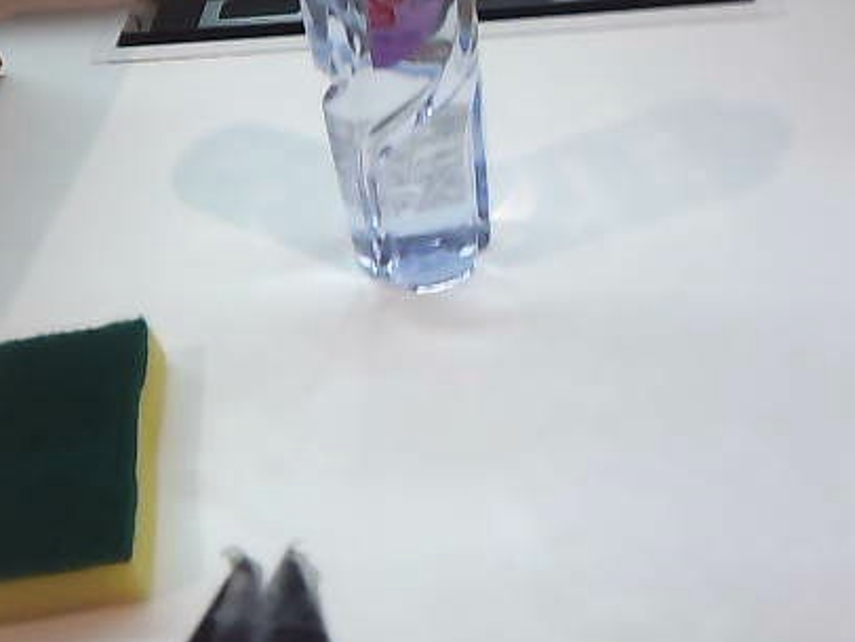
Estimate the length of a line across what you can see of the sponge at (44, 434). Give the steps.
Real span ≈ 10.2 cm
Edges: (33, 615), (51, 336)
Span in pixels = √((51 − 33)² + (615 − 336)²) = 280 px
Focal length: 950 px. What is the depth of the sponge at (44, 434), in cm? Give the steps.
Depth = focal length × real span ÷ span in pixels = 950 × 10.2 ÷ 280 = 34.6 cm
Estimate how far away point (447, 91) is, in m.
0.34
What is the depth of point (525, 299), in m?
0.40
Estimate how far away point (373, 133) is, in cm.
35.1
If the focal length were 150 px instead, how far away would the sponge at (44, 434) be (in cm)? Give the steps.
Depth = focal length × real span ÷ span in pixels = 150 × 10.2 ÷ 280 = 5.5 cm
